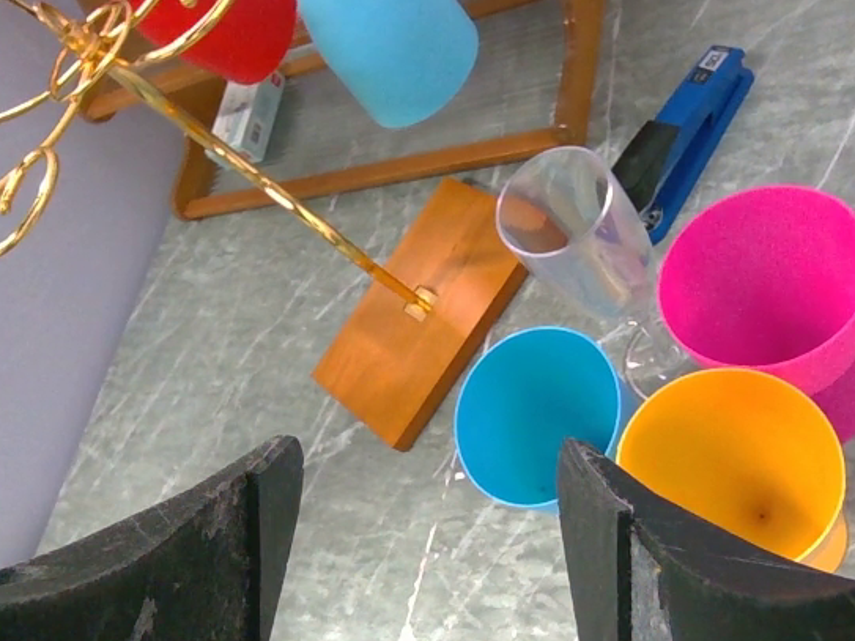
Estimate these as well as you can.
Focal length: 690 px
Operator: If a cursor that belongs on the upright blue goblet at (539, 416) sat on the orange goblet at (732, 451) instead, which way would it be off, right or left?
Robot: right
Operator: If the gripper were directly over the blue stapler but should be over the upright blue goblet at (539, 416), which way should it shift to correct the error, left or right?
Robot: left
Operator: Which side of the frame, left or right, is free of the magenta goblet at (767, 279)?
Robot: left
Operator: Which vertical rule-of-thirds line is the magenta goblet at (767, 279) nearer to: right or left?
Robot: right
